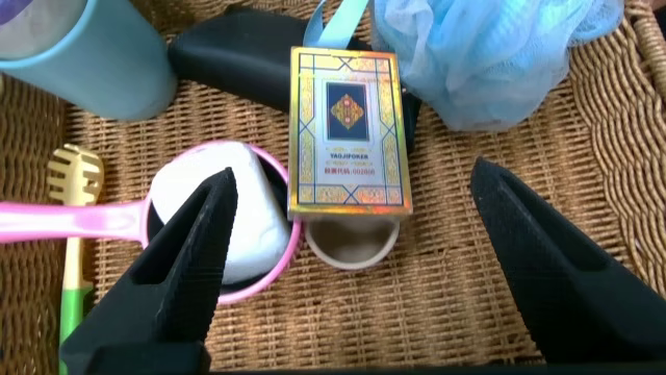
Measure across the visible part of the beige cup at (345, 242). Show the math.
Actual size ≈ 4.9 cm
Opposite edges: (308, 242), (393, 244)
Size in pixels = √((393 - 308)² + (244 - 242)²) = 85 px
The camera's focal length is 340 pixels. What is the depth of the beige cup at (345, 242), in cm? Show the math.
Depth = focal length × actual size / size in pixels = 340 × 4.9 / 85 = 19.6 cm
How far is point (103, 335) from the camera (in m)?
0.064
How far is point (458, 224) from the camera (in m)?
0.230
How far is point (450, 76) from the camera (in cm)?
18.1
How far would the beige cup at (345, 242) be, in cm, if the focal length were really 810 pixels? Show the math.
Depth = focal length × actual size / size in pixels = 810 × 4.9 / 85 = 46.7 cm
